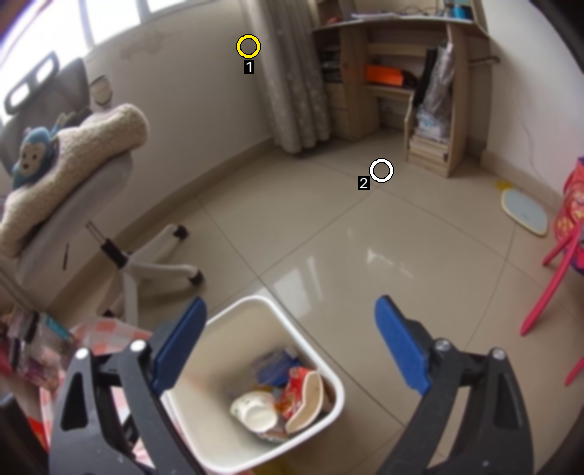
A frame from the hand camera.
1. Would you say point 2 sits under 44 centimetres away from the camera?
No
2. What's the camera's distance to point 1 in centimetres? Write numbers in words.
Ninety centimetres
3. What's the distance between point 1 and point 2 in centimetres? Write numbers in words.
One hundred centimetres
